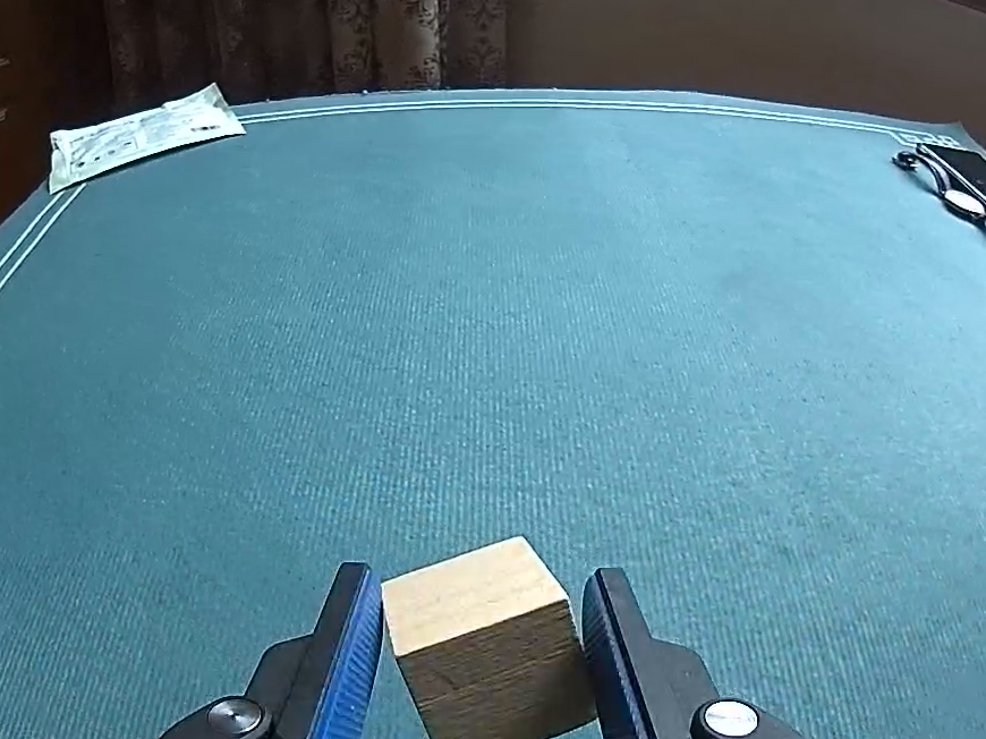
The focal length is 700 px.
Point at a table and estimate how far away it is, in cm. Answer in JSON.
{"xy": [589, 338], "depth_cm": 27.3}
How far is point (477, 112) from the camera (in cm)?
46.1
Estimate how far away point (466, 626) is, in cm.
10.1
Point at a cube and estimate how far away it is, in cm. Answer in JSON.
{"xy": [485, 667], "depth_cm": 10.1}
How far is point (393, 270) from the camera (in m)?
0.310
